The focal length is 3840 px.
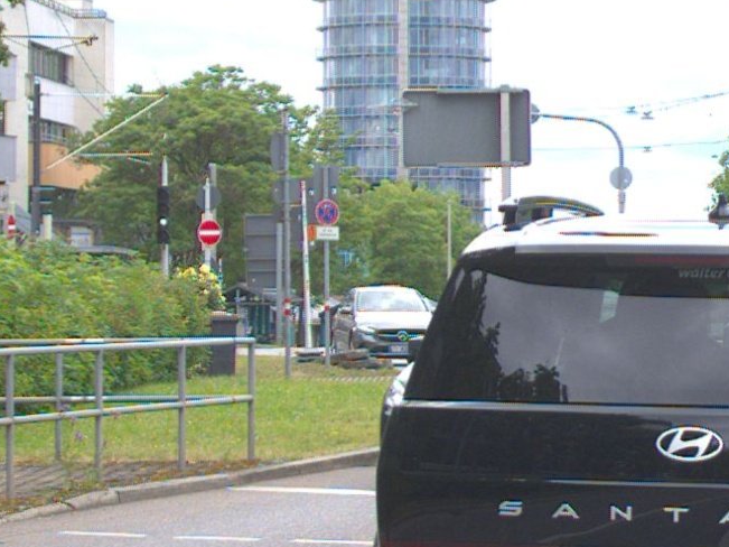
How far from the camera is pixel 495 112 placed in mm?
44865

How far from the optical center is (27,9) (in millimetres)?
75581

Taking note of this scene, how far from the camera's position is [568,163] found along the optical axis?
44.8 metres

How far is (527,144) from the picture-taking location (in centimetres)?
4479
